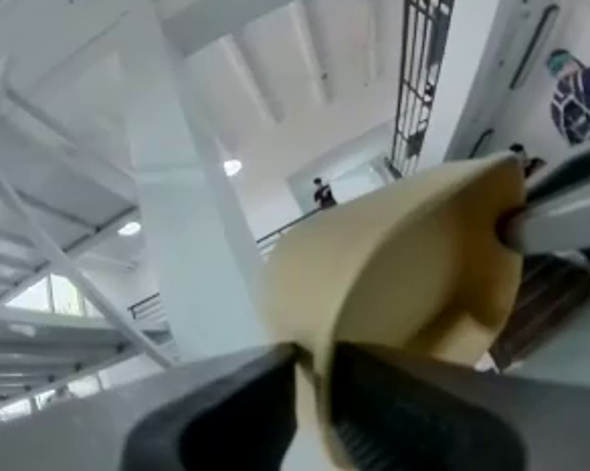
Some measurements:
[request] At what distance from the camera does point (229, 332) appear?
[reply] The camera is 63.3 centimetres from point (229, 332).
[request] In this picture, how far from the camera is point (91, 326)?
[reply] The depth is 52.0 centimetres.
[request] Is the distance from the camera to point (192, 235) greater than the distance to point (233, 9)? Reply YES or NO.
[reply] NO.
[request] So which is further, point (532, 302) or point (148, 182)?
[reply] Point (532, 302) is more distant.
[request] Could you work out the distance between point (192, 235) and point (233, 9)?
[reply] About 104.4 centimetres.
[request] Work out how far point (199, 39) is from the camera's viewpoint.
[reply] The depth is 115.0 centimetres.
